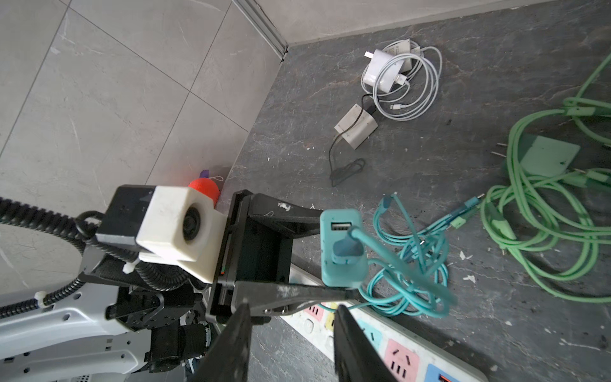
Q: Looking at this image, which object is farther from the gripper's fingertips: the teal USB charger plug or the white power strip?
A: white power strip
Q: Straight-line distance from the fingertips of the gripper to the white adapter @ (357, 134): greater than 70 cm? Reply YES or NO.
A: NO
